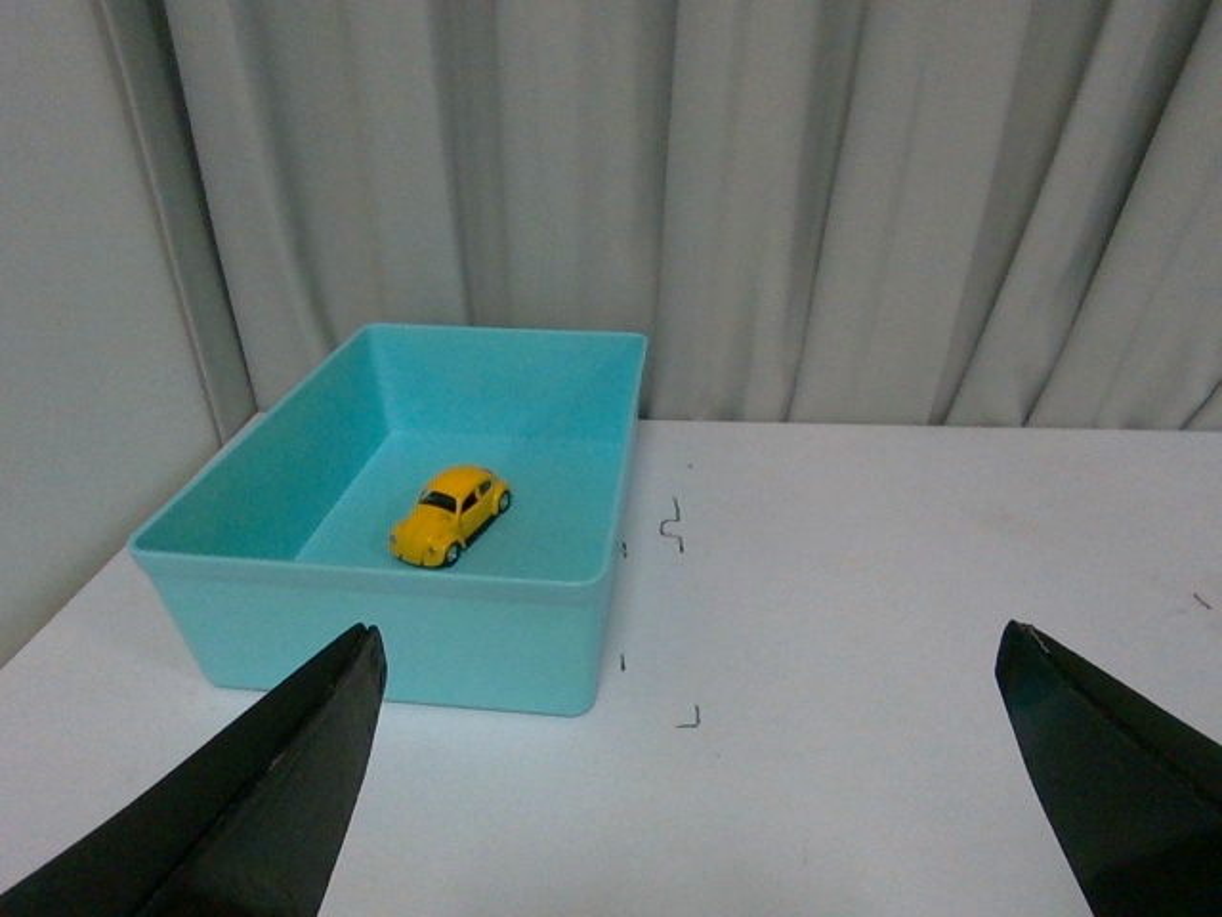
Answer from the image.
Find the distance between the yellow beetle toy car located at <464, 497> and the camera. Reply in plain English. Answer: The yellow beetle toy car located at <464, 497> lies at roughly 508 mm from the camera.
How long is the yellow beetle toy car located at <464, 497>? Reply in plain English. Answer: Based on the photo, the length of the yellow beetle toy car located at <464, 497> is estimated at 82 mm.
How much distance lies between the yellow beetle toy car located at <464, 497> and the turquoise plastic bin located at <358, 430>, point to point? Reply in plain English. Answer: The segment joining the yellow beetle toy car located at <464, 497> and the turquoise plastic bin located at <358, 430> has a length of 144 mm.
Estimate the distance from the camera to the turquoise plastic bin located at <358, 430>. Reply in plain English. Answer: The camera's distance to the turquoise plastic bin located at <358, 430> comes out to 597 mm.
